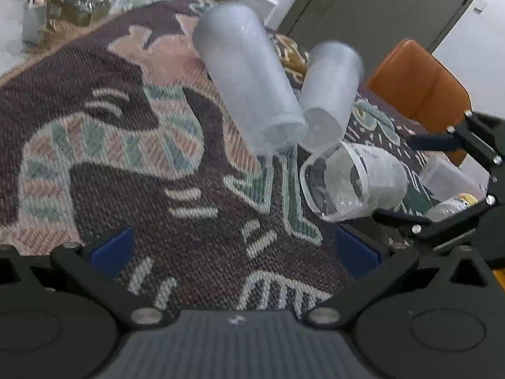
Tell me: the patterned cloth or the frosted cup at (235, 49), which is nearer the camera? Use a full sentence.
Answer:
Of the patterned cloth and the frosted cup at (235, 49), the one in front from the camera's view is the patterned cloth.
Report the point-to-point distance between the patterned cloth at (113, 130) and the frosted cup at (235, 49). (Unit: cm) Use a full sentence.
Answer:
Going straight from the patterned cloth at (113, 130) to the frosted cup at (235, 49) covers 13.5 cm.
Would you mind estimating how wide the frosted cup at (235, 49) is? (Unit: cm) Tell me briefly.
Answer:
Width-wise, the frosted cup at (235, 49) comes in at 6.5 cm.
